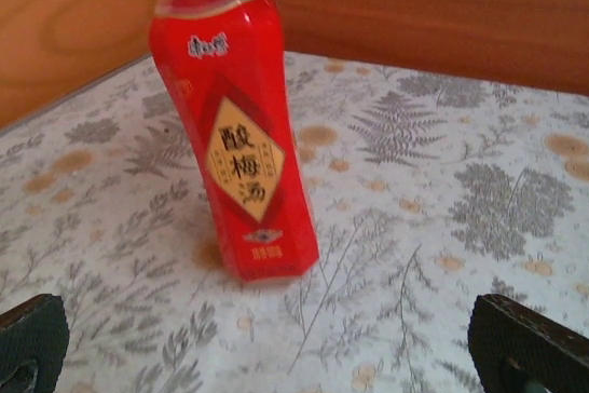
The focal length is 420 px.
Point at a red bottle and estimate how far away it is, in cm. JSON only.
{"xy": [217, 30], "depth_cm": 18.0}
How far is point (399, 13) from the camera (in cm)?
57.8
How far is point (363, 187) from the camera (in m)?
0.368
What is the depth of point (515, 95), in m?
0.486
